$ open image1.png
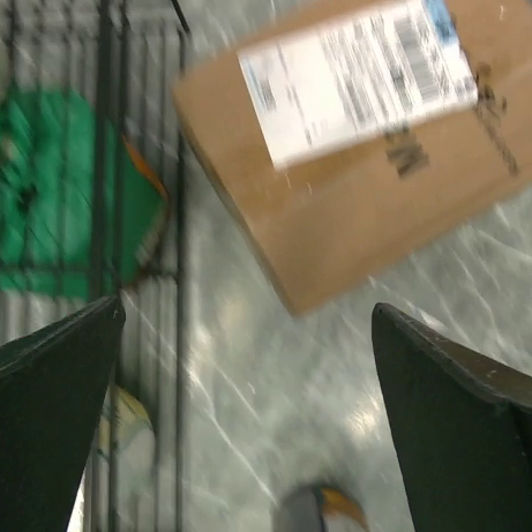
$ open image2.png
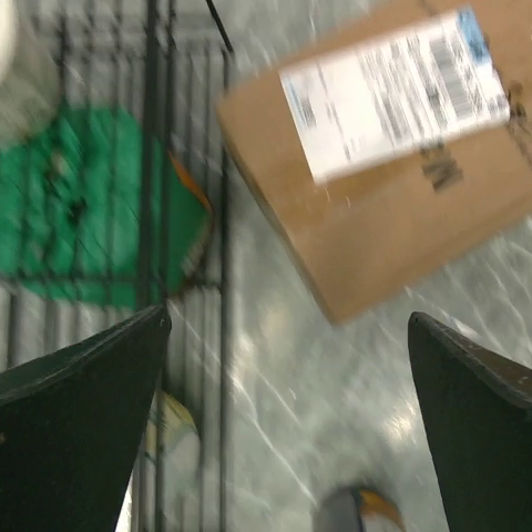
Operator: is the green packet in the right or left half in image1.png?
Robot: left
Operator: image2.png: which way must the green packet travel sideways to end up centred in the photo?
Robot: right
